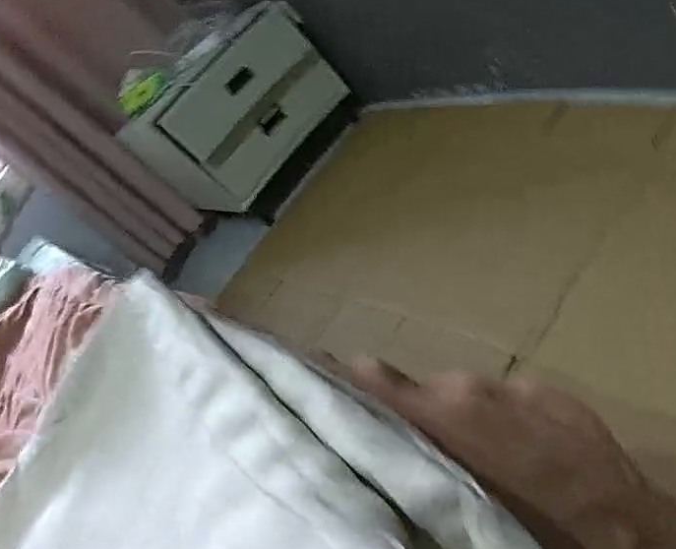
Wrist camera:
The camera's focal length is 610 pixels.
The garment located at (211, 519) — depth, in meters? about 0.212 m
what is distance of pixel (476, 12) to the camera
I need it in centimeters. about 110.1 cm
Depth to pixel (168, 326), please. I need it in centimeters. about 30.5 cm
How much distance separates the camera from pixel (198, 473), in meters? about 0.236 m
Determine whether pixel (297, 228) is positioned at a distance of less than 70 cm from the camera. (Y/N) N
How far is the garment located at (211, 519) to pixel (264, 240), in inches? about 51.6 in
